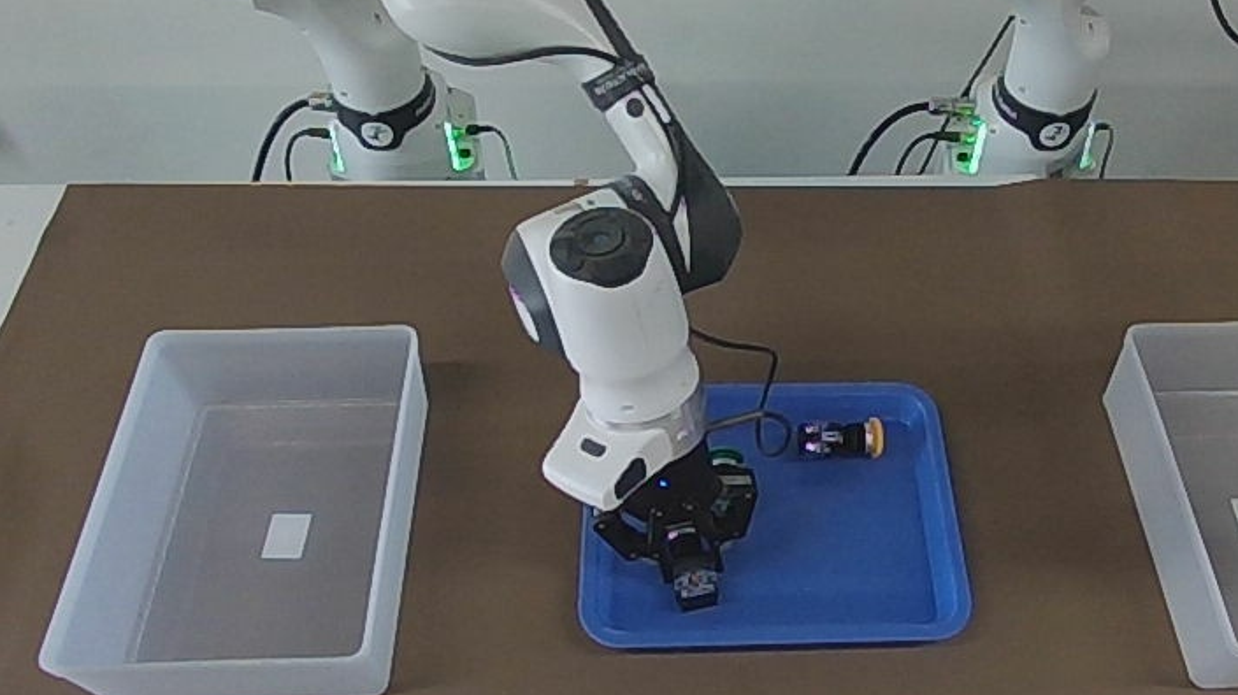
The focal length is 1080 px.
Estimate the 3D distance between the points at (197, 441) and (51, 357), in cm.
20.0
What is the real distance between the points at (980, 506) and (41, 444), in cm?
88.3
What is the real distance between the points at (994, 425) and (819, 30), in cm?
101.6
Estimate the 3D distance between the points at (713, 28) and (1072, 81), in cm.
74.7
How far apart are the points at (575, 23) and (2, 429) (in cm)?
70.7
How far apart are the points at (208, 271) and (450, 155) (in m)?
0.338
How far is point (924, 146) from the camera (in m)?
1.454
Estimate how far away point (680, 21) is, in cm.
180.3
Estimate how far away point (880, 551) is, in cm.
97.1
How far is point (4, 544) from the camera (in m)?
0.953
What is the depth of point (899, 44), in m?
1.862
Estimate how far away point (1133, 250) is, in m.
1.189
